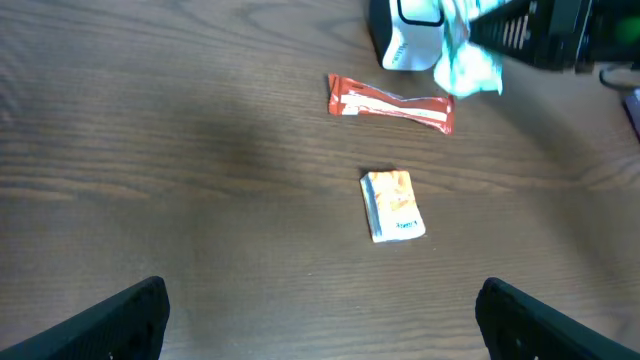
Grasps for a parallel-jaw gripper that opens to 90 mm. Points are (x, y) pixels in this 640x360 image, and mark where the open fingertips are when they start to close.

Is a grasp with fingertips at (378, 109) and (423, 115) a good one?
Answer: No

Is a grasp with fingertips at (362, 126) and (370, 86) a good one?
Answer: Yes

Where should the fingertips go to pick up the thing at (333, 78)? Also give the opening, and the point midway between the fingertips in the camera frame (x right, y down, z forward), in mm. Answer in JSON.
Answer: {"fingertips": [[399, 92], [403, 135]], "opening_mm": 67, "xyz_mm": [102, -88, 423]}

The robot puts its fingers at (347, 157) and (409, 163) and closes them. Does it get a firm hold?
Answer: No

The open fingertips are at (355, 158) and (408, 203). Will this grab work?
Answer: No

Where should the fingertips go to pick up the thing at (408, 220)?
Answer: [[346, 189], [412, 174]]

